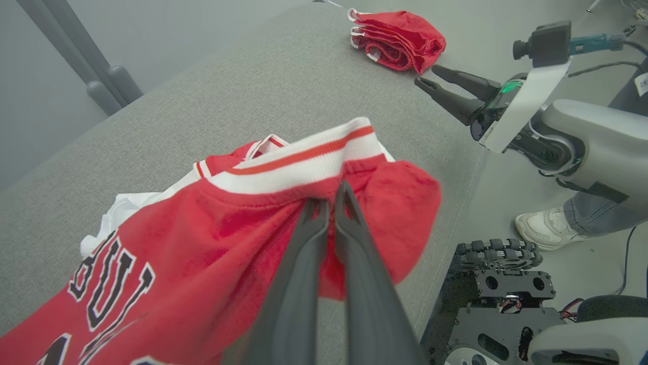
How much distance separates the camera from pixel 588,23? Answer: I'd estimate 1432 mm.
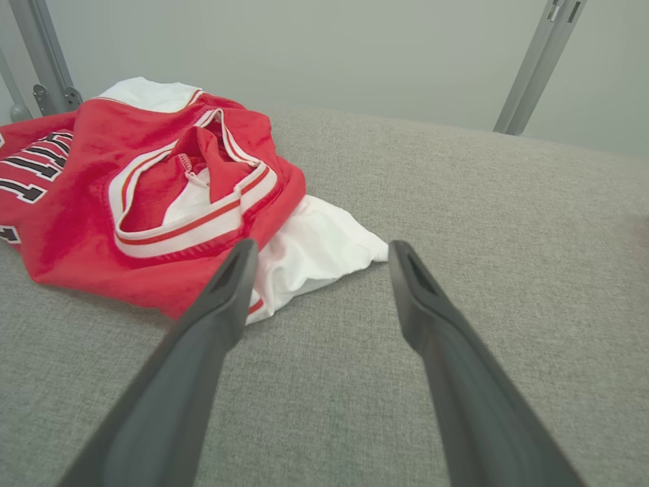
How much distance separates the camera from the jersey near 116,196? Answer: I'd estimate 197 mm.
